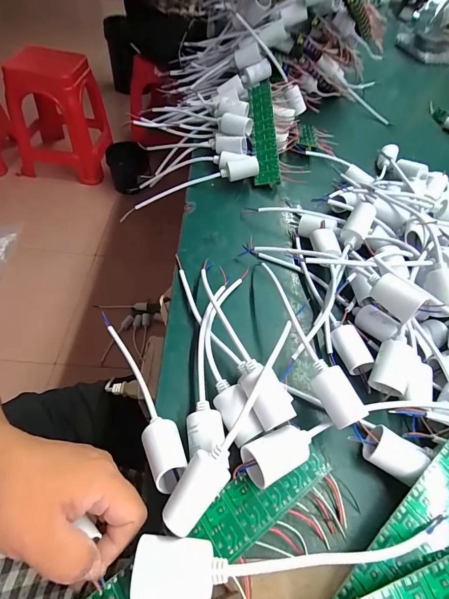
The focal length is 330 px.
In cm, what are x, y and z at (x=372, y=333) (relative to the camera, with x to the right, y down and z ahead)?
(14.8, 3.4, 32.7)

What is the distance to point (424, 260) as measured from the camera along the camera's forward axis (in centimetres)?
34.1

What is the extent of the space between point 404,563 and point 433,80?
1.14 m

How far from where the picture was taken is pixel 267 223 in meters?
0.44

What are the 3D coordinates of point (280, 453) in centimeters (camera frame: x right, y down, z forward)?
(4.1, 11.2, 23.8)

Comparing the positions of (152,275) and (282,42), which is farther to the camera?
(152,275)

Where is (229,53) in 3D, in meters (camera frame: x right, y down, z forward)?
(0.010, -0.468, 0.621)

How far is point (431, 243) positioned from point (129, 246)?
4.337ft

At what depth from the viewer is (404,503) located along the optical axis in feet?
0.76

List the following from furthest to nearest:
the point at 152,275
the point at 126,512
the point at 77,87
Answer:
the point at 77,87, the point at 152,275, the point at 126,512

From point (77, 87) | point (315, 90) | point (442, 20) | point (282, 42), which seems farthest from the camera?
point (77, 87)

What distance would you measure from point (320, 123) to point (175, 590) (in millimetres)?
697

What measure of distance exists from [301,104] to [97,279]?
1168 millimetres

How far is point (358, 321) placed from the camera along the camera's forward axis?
339 millimetres

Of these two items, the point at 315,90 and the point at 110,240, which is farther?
the point at 110,240

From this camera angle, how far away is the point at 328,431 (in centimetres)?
28.6

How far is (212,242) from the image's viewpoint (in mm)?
404

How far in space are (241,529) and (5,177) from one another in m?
2.15

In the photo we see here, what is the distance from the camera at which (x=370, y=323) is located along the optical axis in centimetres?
33.0

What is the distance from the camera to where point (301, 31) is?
54.5 centimetres

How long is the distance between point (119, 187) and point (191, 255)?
1.53 m

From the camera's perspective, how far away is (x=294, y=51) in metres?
0.56
